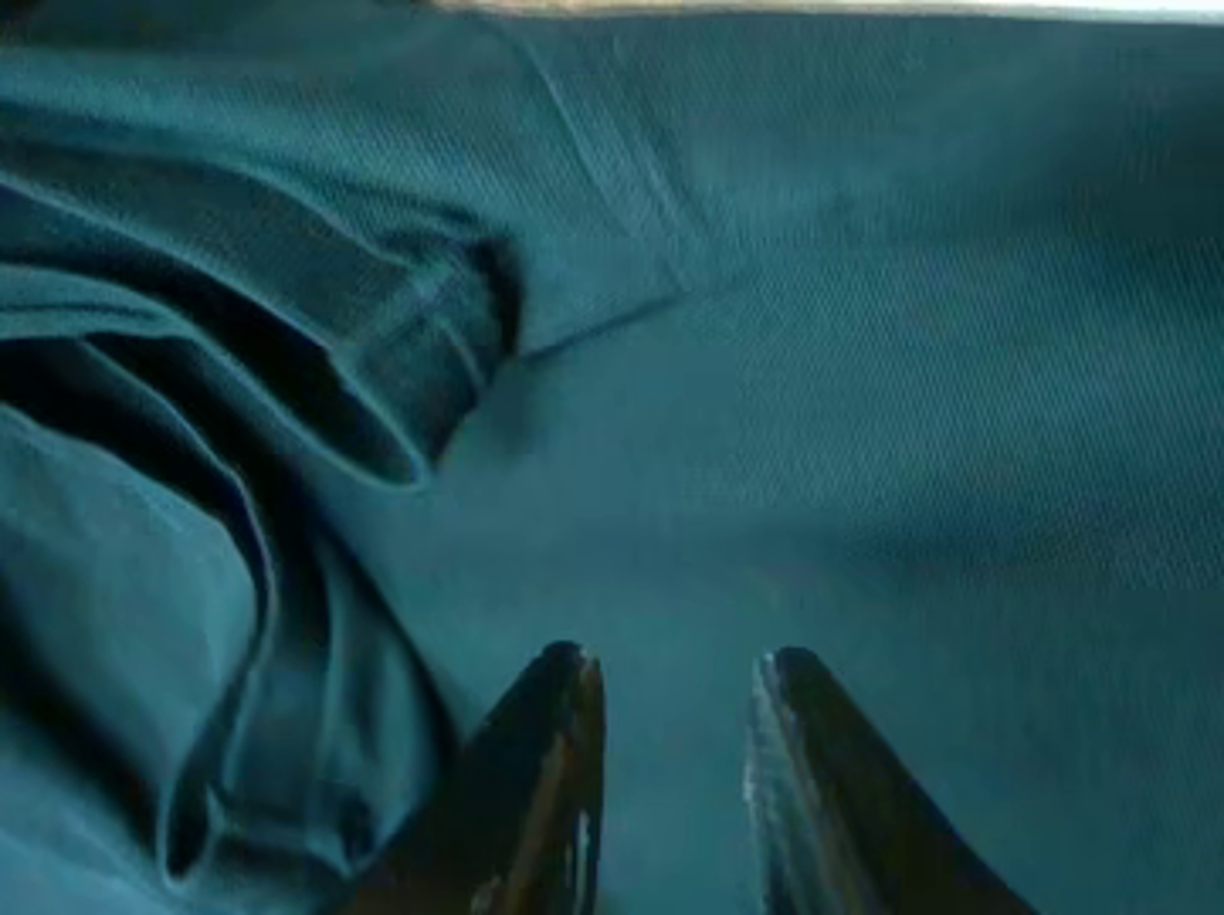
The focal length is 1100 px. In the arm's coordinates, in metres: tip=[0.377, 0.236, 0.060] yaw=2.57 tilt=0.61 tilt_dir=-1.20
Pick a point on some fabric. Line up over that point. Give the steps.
Fabric: pixel (1130, 374)
Going straight down, the gripper lands at: (910, 516)
Offset right in the image ≈ 0.029 m
Offset up in the image ≈ 0.022 m
Image right, in the arm's axes = (cos(yaw), sin(yaw)) = (cos(2.57), sin(2.57)) = (-0.841, 0.541)
Image up, in the arm's axes = (-sin(yaw), cos(yaw)) = (-0.541, -0.841)
Move = offset right × image right + offset up × image up = 0.029 × (-0.841, 0.541) + 0.022 × (-0.541, -0.841) = (-0.036, -0.003) m
Target = tip + move = (0.377, 0.236) + (-0.036, -0.003) = (0.341, 0.233) m
Distance to move = √((-0.036)² + (-0.003)²) = 0.036 m
Lined up to begin with (within 0.02 m)? 0.036 ≥ 0.02, so no
